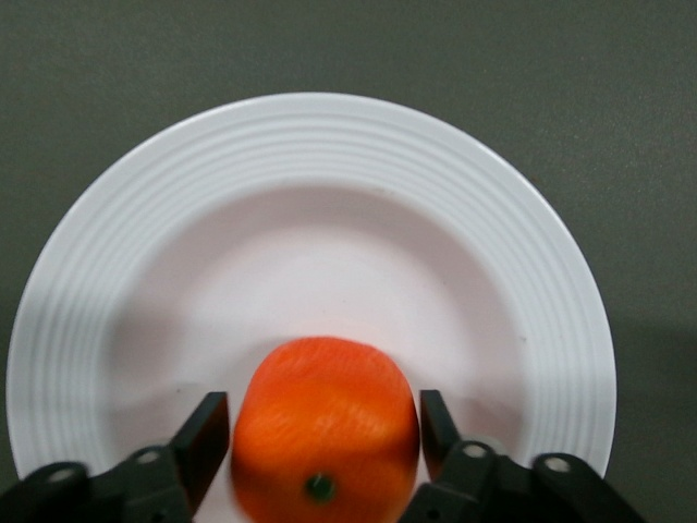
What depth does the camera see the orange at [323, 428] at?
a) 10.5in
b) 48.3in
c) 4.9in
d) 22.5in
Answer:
c)
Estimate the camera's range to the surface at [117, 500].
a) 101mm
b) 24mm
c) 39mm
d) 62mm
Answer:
a)
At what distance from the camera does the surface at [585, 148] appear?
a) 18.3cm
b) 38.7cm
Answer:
a)
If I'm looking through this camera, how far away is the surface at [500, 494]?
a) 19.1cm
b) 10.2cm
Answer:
b)
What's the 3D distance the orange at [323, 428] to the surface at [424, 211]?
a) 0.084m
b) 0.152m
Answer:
a)
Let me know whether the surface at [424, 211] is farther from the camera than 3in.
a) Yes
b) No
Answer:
a)
